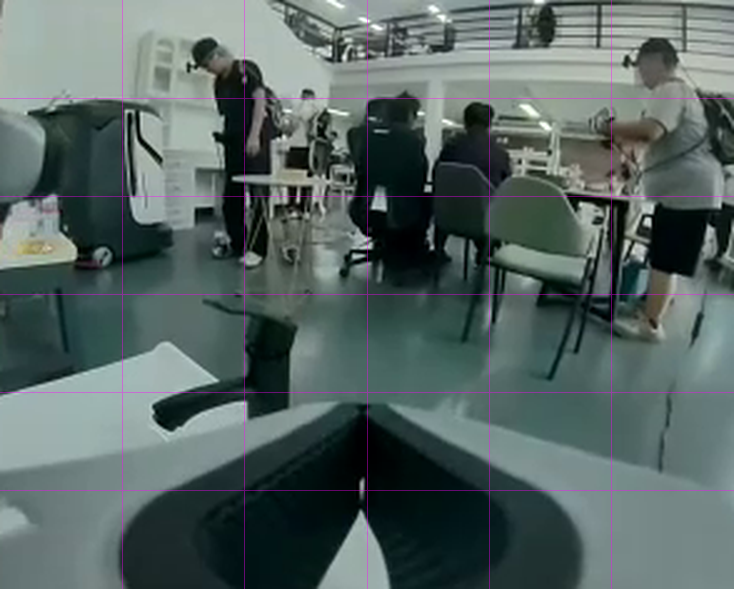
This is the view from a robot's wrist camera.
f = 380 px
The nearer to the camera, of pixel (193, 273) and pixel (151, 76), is pixel (193, 273).
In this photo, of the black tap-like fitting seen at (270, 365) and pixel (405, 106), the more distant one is pixel (405, 106).
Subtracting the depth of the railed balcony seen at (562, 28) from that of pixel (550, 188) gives -303 centimeters.
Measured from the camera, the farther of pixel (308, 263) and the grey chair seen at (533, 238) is pixel (308, 263).
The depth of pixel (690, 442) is 108 centimeters.
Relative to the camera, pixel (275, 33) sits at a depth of 396 centimeters.
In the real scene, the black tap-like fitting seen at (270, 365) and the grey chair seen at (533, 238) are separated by 130 centimeters, point to point.
